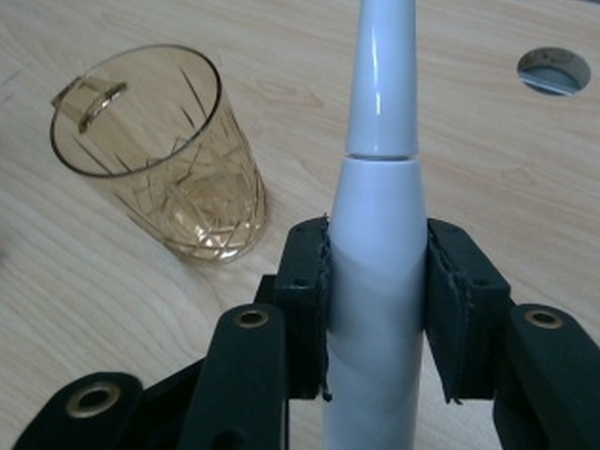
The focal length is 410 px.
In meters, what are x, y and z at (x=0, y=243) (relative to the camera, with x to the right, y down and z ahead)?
(-0.201, 0.013, 0.298)

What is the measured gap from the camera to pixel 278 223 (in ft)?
0.866

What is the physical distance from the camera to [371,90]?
8.4 centimetres

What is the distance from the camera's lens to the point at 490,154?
259 millimetres

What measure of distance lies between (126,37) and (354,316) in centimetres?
38.8

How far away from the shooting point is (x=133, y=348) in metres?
0.243

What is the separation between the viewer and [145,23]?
0.390 meters

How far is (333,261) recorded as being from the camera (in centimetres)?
9.1

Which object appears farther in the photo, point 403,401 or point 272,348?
point 403,401

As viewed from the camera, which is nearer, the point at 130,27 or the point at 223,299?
the point at 223,299

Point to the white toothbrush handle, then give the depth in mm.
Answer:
(376, 274), 86 mm

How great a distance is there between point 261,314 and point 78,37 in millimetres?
422

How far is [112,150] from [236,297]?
104 mm

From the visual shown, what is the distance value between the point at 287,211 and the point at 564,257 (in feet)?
0.544

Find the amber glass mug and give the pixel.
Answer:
[166, 149]

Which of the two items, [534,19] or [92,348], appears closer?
[92,348]

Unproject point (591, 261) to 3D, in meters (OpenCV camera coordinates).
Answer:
(0.163, 0.020, 0.215)

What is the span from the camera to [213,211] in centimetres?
21.1

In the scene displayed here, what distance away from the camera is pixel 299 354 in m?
0.077
